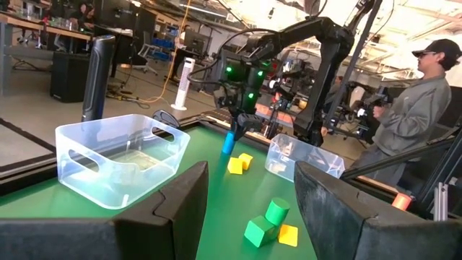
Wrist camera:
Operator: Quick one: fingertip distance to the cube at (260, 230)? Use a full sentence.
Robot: The straight-line distance between the gripper tips and the cube at (260, 230) is 0.268 m.
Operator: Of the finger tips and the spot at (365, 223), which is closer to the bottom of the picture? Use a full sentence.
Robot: The spot at (365, 223) is closer to the bottom edge than the finger tips.
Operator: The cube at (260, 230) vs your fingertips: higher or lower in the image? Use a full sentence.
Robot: In the image, the cube at (260, 230) appears lower than the fingertips.
